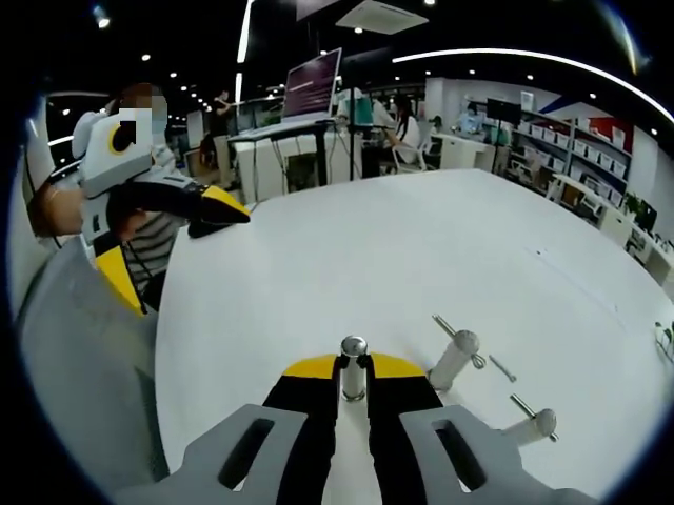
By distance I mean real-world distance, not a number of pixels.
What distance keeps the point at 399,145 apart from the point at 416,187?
5.494ft

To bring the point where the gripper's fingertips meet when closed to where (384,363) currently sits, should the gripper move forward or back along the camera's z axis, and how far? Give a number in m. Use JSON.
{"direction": "back", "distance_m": 0.028}

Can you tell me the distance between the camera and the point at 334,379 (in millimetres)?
83

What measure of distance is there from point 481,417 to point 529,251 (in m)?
0.322

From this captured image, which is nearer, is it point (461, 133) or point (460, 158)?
point (460, 158)

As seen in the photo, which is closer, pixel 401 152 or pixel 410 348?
pixel 410 348

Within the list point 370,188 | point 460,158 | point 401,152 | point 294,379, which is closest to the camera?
point 294,379

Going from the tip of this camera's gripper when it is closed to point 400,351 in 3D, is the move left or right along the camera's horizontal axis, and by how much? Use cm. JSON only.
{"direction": "right", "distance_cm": 4.2}

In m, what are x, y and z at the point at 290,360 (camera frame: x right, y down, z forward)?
(-0.051, 0.091, 0.175)

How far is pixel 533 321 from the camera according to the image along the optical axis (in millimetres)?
189

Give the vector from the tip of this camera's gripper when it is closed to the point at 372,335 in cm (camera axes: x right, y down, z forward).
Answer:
(1.8, 1.2, 7.3)

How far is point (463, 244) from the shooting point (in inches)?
12.87

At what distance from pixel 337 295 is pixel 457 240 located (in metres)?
0.226

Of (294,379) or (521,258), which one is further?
(521,258)

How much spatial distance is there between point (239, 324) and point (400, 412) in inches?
7.74

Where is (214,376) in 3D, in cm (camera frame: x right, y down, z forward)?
(-12.0, 10.7, 15.2)

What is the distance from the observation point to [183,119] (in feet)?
11.146

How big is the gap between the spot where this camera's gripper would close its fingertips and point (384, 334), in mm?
80

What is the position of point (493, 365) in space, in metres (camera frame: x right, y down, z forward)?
(0.134, 0.102, 0.157)

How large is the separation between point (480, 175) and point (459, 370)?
3.004 ft

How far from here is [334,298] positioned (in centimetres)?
23.9

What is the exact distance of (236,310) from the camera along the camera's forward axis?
219 millimetres

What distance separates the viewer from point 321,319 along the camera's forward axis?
215 millimetres

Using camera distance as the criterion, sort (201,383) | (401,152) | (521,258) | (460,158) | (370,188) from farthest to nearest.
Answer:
(460,158) → (401,152) → (370,188) → (521,258) → (201,383)

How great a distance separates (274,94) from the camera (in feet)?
13.074

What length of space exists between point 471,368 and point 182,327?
29.9 cm

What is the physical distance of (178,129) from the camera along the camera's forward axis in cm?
344.1
